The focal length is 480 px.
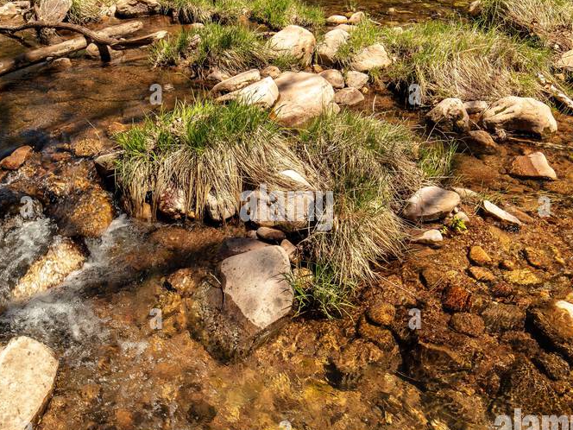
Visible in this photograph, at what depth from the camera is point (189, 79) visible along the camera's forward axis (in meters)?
7.43

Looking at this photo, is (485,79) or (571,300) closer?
(571,300)

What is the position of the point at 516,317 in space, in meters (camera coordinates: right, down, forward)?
(1.62, 0.73, 3.36)

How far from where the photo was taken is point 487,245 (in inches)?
159

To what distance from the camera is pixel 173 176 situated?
4481 mm

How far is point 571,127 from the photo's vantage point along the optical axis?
19.9 feet

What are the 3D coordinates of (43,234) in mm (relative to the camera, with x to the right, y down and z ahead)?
(-2193, 185, 4349)

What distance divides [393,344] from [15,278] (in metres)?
2.97

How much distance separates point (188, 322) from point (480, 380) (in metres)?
2.01

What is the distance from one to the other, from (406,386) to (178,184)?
2.65m

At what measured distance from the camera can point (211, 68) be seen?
7.48m

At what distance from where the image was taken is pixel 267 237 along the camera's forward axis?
410cm

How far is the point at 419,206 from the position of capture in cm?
430

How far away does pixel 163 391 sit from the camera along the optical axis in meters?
2.96

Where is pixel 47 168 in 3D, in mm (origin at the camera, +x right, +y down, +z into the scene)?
(-2503, -469, 5084)

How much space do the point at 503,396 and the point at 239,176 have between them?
2.77m

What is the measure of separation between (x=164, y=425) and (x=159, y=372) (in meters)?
0.42

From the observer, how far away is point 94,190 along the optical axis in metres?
4.74

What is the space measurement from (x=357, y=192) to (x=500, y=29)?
569cm

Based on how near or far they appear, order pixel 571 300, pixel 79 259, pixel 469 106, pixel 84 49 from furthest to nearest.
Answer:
pixel 84 49 → pixel 469 106 → pixel 79 259 → pixel 571 300

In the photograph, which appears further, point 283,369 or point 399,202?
point 399,202

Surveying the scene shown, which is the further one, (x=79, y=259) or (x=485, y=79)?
(x=485, y=79)

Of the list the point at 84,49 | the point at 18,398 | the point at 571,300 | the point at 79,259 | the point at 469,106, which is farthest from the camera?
the point at 84,49
